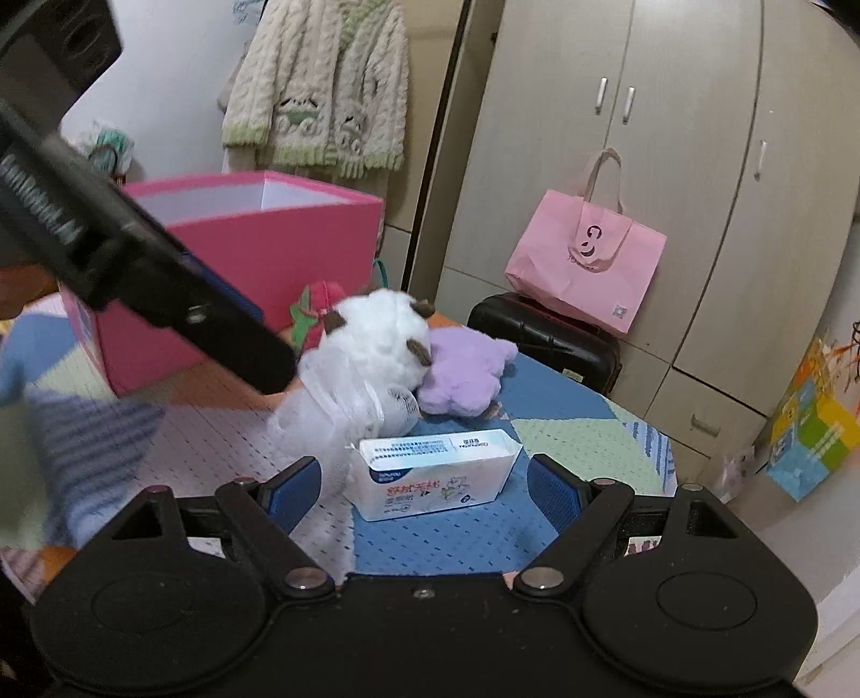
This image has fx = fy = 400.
The longest side of the tissue pack is approximately 87 mm.
When the tissue pack and the knit cardigan are compared by camera distance, the farther is the knit cardigan.
